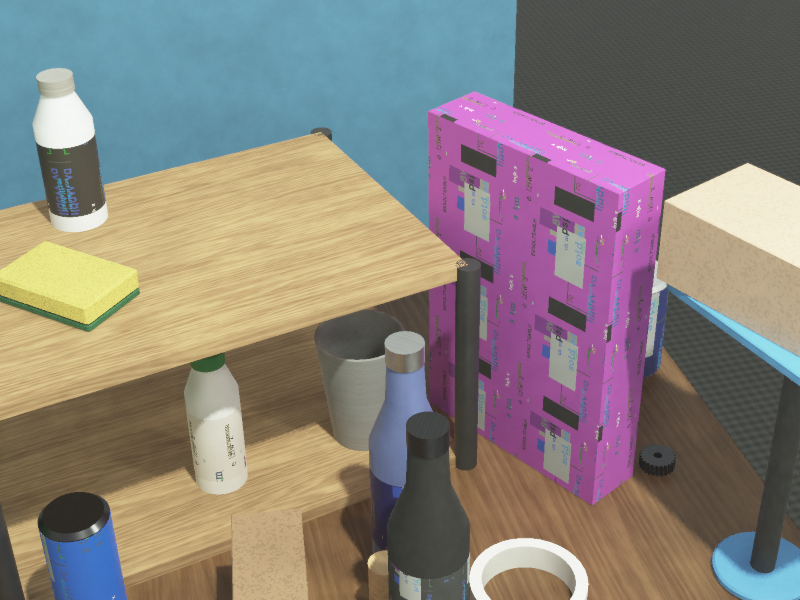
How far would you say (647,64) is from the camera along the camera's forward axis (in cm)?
348.4

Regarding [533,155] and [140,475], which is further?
[140,475]

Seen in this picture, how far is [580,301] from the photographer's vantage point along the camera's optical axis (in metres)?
1.052

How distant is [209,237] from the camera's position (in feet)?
3.688

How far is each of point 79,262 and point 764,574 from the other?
616mm

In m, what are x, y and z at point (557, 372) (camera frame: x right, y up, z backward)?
(0.135, -0.062, -1.110)

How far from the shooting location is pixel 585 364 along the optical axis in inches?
42.45

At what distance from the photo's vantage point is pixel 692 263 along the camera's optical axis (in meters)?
0.944

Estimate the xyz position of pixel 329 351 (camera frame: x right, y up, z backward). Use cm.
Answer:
(-6.5, -4.8, -119.1)

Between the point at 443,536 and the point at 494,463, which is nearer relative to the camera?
the point at 443,536

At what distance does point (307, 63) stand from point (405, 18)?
5.43 inches

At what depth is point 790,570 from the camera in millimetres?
1066

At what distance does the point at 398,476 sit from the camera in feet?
3.265

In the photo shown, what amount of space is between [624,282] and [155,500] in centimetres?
45.5

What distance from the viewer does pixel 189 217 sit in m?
1.154

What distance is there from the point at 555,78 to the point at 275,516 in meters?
2.578

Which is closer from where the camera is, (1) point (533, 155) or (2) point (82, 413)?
(1) point (533, 155)
